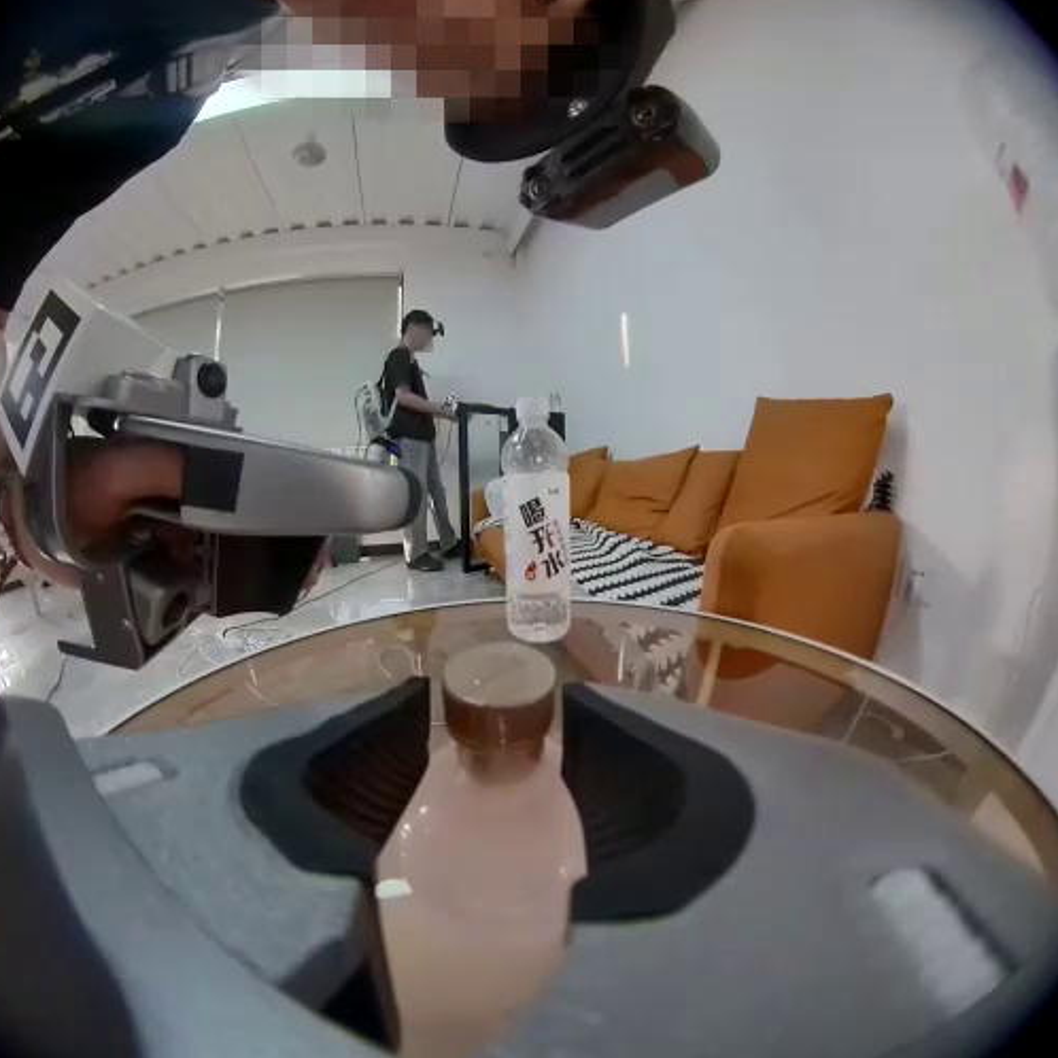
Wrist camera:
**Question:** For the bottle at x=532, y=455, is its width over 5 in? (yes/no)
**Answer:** no

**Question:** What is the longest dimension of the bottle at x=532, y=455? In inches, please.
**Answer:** 9.3 in

